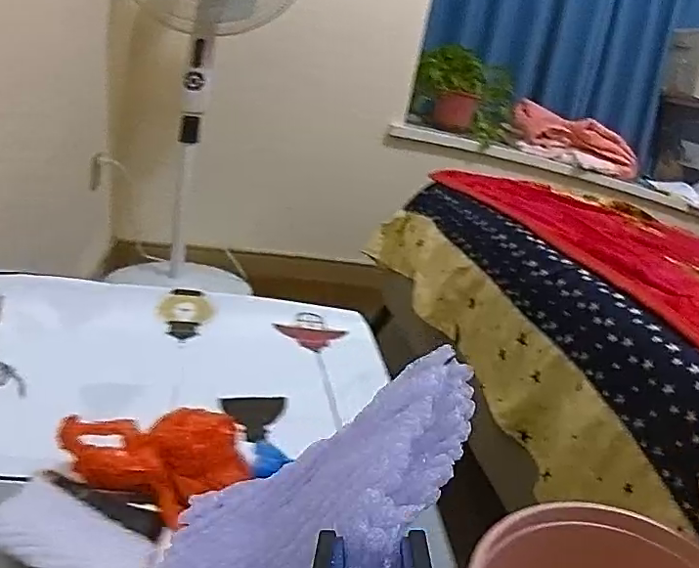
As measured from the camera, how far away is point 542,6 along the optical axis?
2.221 metres

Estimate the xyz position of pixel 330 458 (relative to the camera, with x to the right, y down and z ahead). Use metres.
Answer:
(-0.005, 0.043, 0.147)

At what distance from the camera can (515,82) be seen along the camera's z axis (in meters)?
2.316

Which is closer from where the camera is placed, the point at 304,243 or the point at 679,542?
the point at 679,542

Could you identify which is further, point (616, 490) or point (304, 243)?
point (304, 243)

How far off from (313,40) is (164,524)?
1.473 m

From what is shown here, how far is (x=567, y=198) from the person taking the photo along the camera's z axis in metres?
1.150

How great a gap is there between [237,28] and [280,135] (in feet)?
1.253

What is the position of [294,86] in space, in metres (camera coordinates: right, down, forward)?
(-0.150, -0.545, 1.588)

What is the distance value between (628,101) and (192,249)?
194.9cm

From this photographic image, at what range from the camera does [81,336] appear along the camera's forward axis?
1.795 feet

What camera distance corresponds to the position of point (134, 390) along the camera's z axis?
0.482 m

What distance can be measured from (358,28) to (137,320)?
1249 mm

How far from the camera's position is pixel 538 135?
6.225ft

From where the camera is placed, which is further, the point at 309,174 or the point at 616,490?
the point at 309,174

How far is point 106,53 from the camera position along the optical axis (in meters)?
1.219

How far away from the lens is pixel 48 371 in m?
0.481
